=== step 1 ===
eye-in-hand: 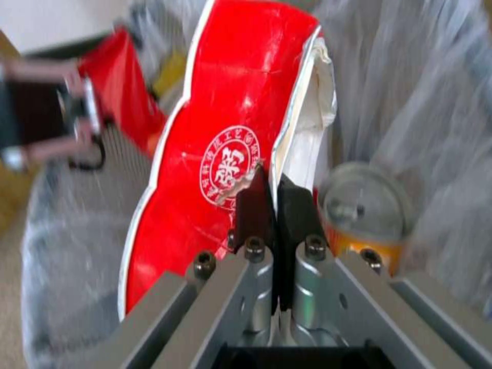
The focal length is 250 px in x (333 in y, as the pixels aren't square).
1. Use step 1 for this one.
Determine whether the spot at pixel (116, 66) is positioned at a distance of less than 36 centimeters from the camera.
yes
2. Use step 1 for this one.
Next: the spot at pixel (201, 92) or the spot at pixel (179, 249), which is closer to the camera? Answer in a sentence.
Depth-wise, of the spot at pixel (201, 92) and the spot at pixel (179, 249), the nearer is the spot at pixel (179, 249).
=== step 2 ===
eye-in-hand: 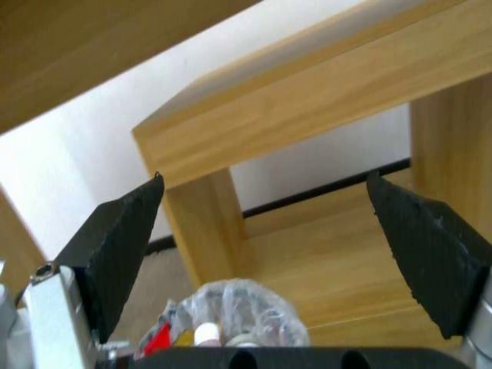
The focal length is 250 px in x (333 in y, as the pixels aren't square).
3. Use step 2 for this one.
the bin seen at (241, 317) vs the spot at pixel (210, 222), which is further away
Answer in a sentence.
Of the bin seen at (241, 317) and the spot at pixel (210, 222), the one with the larger depth is the spot at pixel (210, 222).
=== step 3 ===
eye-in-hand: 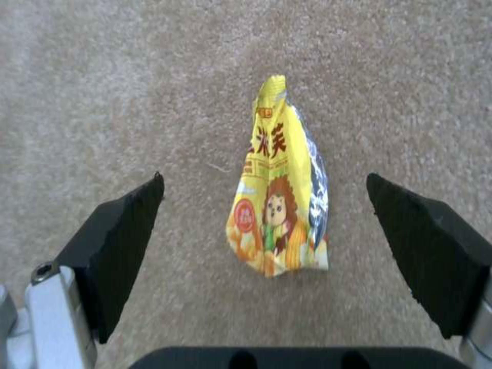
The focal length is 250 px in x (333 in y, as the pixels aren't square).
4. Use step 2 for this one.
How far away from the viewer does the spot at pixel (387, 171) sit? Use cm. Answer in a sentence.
The estimated depth of the spot at pixel (387, 171) from the camera is 90 centimeters.
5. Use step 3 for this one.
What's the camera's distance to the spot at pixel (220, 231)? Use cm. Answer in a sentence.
In camera coordinates, the spot at pixel (220, 231) has a depth of 24 centimeters.
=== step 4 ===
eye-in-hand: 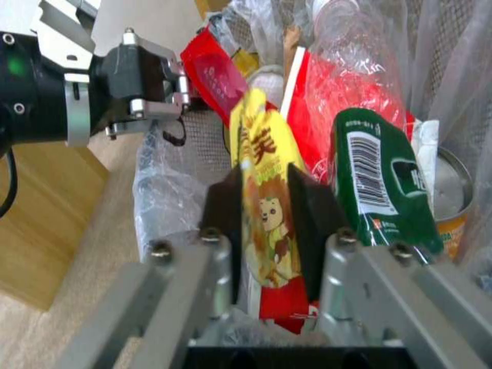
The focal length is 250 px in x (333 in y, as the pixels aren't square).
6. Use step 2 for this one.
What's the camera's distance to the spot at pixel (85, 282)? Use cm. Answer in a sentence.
The range from the camera to the spot at pixel (85, 282) is 7 centimeters.
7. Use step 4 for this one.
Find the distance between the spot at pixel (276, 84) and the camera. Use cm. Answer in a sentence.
The depth of the spot at pixel (276, 84) is 22 centimeters.
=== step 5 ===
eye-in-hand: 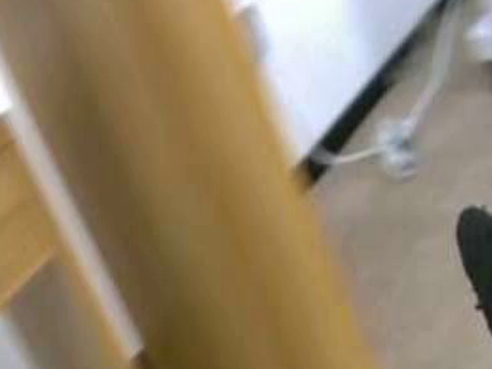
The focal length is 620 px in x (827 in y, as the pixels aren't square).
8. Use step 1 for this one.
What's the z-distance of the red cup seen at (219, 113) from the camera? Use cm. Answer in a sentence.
The red cup seen at (219, 113) is at a depth of 14 centimeters.
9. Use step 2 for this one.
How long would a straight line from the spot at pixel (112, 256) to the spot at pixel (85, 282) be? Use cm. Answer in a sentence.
A string stretched from the spot at pixel (112, 256) to the spot at pixel (85, 282) would measure 1 centimeter.
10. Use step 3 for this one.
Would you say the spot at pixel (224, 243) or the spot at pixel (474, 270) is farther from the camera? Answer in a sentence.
Of the spot at pixel (224, 243) and the spot at pixel (474, 270), the one with the larger depth is the spot at pixel (224, 243).
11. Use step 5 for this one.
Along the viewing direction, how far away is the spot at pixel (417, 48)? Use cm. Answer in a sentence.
Seen from the camera, the spot at pixel (417, 48) lies at a depth of 157 centimeters.
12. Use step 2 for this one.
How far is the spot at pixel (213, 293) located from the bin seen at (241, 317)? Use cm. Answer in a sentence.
distance from the spot at pixel (213, 293) to the bin seen at (241, 317) is roughly 4 centimeters
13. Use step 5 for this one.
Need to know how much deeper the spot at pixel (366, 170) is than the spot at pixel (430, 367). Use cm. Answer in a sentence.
Taking the spot at pixel (430, 367) as the reference, the spot at pixel (366, 170) is farther away by 47 centimeters.
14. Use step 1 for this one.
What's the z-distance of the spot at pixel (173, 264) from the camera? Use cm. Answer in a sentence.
Relative to the camera, the spot at pixel (173, 264) sits at a depth of 12 centimeters.
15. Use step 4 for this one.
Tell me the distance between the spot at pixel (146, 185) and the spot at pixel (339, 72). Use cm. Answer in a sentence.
In the real scene, the spot at pixel (146, 185) and the spot at pixel (339, 72) are separated by 14 centimeters, point to point.
